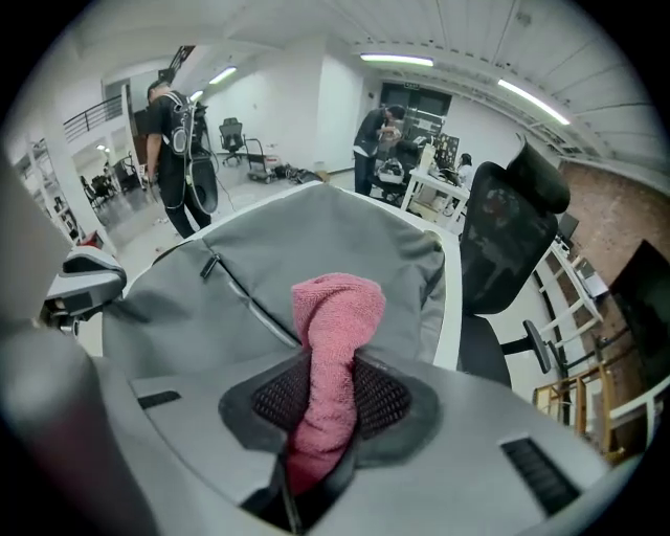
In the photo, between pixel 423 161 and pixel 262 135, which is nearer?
pixel 423 161

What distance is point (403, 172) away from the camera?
1918mm

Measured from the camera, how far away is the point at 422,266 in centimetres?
20.8

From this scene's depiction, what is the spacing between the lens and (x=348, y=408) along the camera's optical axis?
8.0 centimetres

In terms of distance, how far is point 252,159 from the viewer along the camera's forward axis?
244.0 cm

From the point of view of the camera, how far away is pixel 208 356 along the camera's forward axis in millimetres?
115

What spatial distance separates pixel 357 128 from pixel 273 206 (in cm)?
447.1

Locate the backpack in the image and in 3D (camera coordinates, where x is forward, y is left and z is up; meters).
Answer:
(272, 262), at (0.188, 0.075, 0.013)

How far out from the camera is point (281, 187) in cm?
254.3

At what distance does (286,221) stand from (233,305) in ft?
0.46

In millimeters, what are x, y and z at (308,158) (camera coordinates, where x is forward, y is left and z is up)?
(2645, 486, 2196)

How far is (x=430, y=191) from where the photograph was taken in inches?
77.86

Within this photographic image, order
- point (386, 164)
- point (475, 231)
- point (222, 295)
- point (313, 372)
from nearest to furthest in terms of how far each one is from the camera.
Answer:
1. point (313, 372)
2. point (222, 295)
3. point (475, 231)
4. point (386, 164)

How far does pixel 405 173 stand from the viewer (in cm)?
188.5

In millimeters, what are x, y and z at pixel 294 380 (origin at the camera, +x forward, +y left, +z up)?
(77, 21, -60)

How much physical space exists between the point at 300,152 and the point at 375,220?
3343 mm

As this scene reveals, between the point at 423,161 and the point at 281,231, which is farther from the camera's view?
the point at 423,161

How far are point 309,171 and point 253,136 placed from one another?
1.85 meters

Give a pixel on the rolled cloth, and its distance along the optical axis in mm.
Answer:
(335, 314), 90 mm
